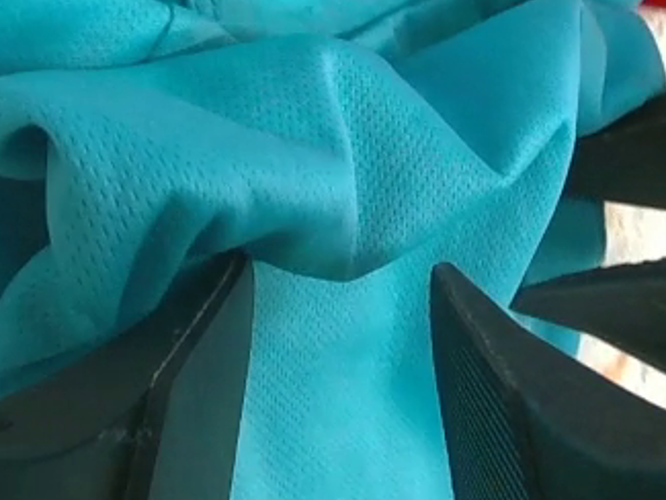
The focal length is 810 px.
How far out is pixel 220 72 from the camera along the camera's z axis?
0.13 metres

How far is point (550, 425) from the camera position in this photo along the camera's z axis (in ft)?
0.24

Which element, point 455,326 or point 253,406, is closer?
point 455,326

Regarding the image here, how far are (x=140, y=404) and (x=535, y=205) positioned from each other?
13.2cm

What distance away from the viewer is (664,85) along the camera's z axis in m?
0.25

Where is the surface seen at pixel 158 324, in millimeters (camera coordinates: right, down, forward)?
(-23, 10, 108)

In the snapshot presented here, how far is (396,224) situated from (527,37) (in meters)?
0.06

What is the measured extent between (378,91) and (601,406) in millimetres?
80

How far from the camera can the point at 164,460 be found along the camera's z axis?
0.270ft

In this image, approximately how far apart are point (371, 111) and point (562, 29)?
67 millimetres

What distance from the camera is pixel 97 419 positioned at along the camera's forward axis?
0.253 feet

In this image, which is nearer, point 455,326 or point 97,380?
point 97,380

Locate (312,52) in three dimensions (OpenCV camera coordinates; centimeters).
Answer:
(-0.4, -3.4, 13.7)

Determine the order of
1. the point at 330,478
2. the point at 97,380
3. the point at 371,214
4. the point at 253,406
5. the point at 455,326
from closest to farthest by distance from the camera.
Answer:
the point at 97,380, the point at 455,326, the point at 371,214, the point at 253,406, the point at 330,478

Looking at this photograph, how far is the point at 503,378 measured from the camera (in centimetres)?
9.0

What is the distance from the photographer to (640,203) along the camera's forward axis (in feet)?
0.90

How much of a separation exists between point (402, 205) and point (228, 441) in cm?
5.4

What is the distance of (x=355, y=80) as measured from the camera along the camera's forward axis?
14.3 centimetres

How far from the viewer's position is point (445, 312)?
0.397 feet

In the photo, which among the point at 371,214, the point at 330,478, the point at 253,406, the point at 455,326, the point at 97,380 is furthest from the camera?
the point at 330,478

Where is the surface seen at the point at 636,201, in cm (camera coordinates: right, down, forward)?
(10.3, -1.7, 27.2)

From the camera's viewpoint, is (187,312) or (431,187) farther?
(431,187)

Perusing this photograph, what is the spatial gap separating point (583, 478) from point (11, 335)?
8.7cm
